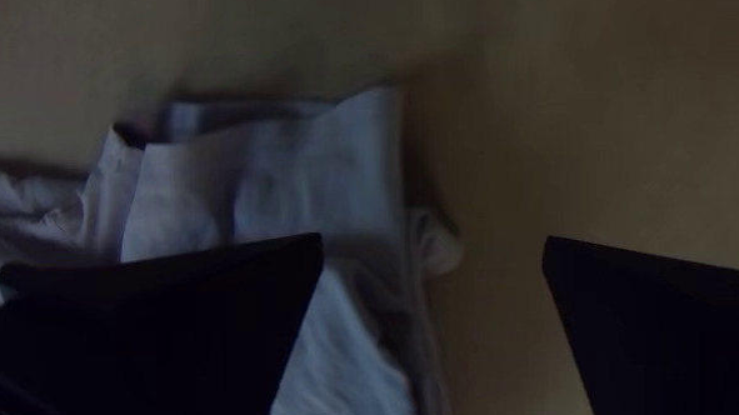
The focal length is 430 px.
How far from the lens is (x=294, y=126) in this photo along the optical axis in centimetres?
17.9

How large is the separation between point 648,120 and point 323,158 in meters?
0.14

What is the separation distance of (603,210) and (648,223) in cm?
2.5

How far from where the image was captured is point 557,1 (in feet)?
0.52

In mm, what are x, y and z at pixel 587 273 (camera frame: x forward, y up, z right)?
(88, -16, 48)

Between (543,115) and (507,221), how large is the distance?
0.160 ft

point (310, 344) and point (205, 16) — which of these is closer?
point (310, 344)

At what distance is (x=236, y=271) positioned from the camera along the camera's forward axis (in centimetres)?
8.0

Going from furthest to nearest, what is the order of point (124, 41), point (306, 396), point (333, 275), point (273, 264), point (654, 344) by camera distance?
point (124, 41), point (306, 396), point (333, 275), point (273, 264), point (654, 344)

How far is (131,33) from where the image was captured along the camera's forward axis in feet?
0.63

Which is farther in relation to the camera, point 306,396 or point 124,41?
point 124,41

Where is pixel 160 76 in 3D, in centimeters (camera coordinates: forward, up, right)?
(19.4, 6.1, -10.9)

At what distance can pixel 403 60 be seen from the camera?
0.571 feet

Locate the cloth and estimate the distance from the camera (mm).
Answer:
[338, 351], 156 mm

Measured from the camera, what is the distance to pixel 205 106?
0.615 feet

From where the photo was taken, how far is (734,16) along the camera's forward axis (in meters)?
0.14

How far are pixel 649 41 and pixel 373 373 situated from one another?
18.3 centimetres

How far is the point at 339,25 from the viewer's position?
175mm
